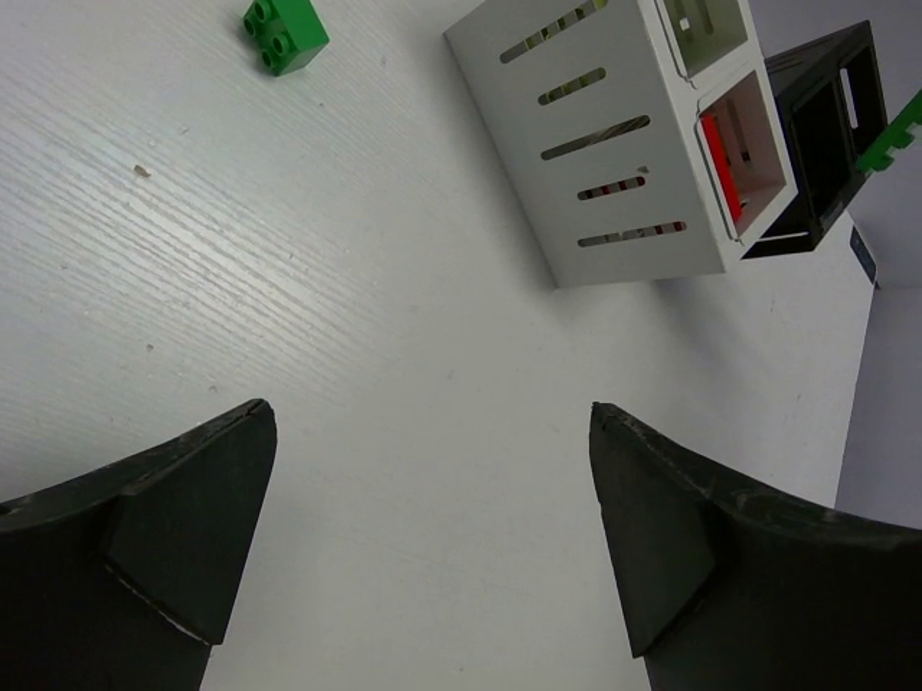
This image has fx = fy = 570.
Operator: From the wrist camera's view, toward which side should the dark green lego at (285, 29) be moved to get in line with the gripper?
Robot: right
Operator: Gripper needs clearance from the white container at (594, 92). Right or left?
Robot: left
